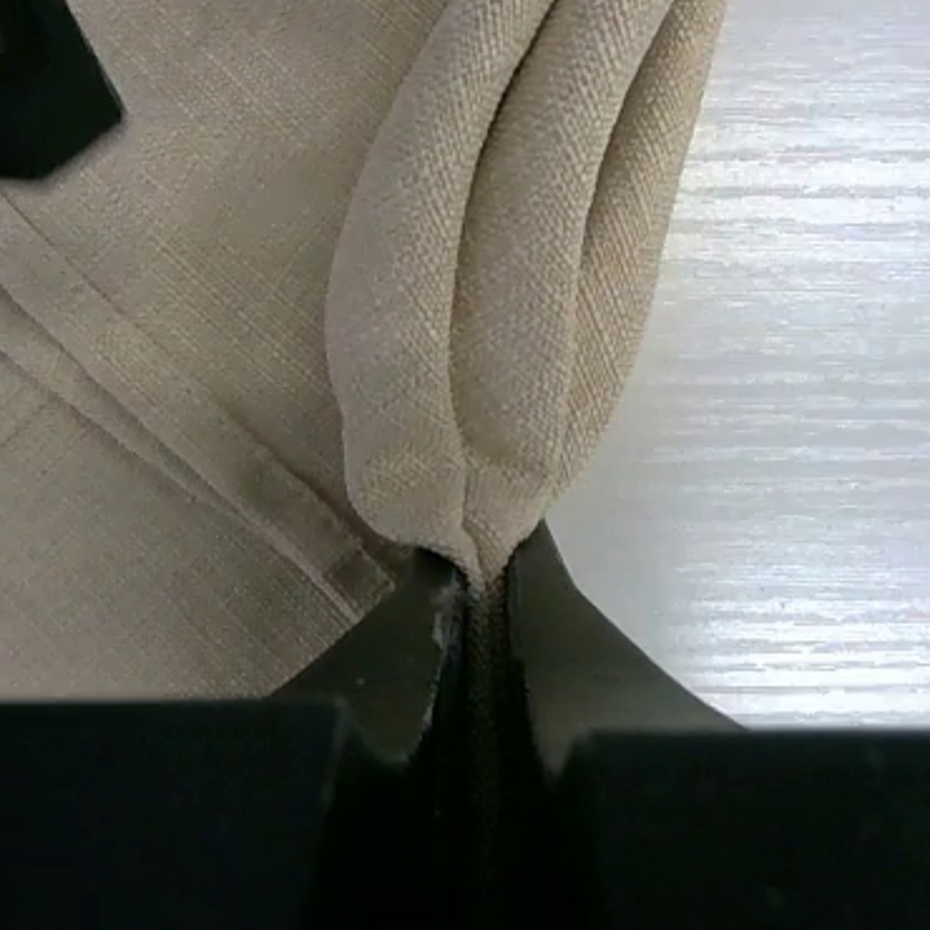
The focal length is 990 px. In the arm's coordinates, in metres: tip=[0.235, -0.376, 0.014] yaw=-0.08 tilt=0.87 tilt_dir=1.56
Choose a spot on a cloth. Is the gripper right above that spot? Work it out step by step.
Cloth: pixel (111, 428)
Where the gripper would land: (488, 529)
Offset right in the image: about -0.057 m
Offset up in the image: about 0.016 m
Image right, in the arm's axes = (cos(yaw), sin(yaw)) = (cos(-0.08), sin(-0.08)) = (0.997, -0.080)
Image up, in the arm's axes = (-sin(yaw), cos(yaw)) = (0.080, 0.997)
Move = offset right * image right + offset up * image up = -0.057 * (0.997, -0.080) + 0.016 * (0.080, 0.997) = (-0.056, 0.021) m
Goal = tip + move = (0.235, -0.376) + (-0.056, 0.021) = (0.179, -0.355) m
Distance to move = sqrt((-0.056)^2 + 0.021^2) = 0.060 m
Lined up (within 0.02 m)? 0.060 >= 0.02, so no
